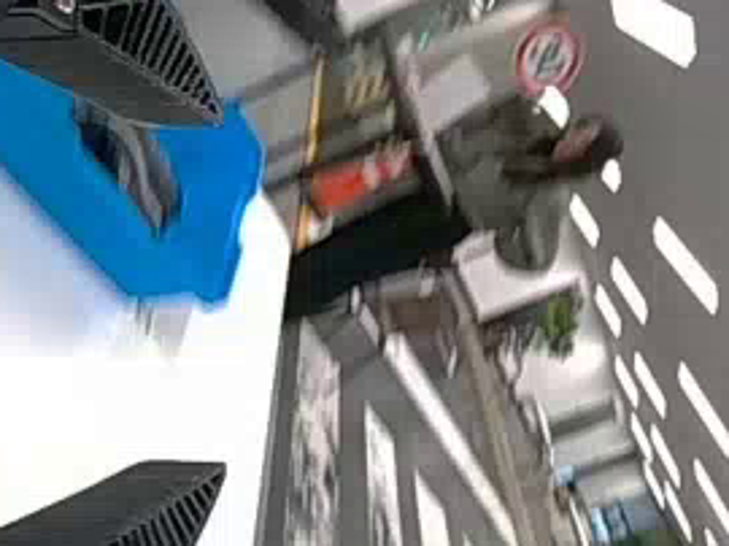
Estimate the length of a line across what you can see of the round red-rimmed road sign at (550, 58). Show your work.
True size ≈ 39.6 cm
Edge pixels: (517, 58), (581, 58)
Size in pixels = 581 - 517 = 64 px
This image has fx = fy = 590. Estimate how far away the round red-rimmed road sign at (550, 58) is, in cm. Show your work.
Depth = focal length · true size / size in pixels = 590 · 39.6 / 64 = 365.1 cm
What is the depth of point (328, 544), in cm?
229.9
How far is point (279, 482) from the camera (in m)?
2.121
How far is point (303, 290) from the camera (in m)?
2.093
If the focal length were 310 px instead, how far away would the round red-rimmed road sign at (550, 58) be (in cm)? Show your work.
Depth = focal length · true size / size in pixels = 310 · 39.6 / 64 = 191.8 cm
